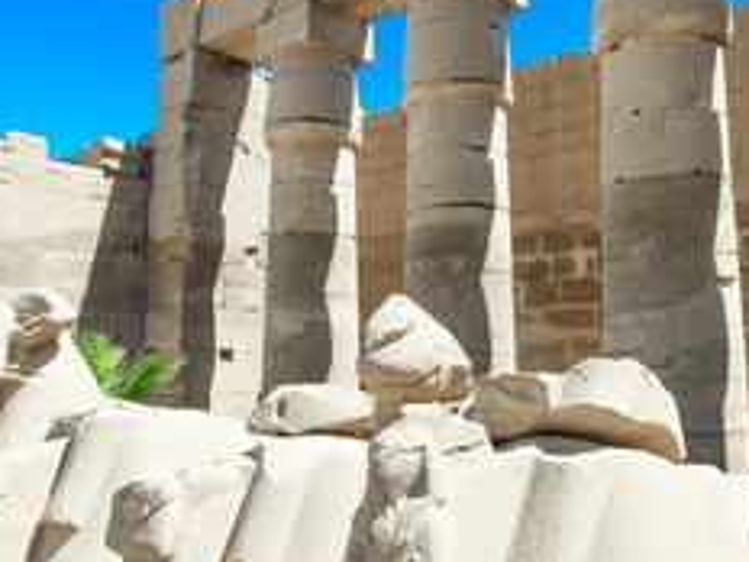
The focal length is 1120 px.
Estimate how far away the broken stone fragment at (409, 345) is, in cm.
261.7
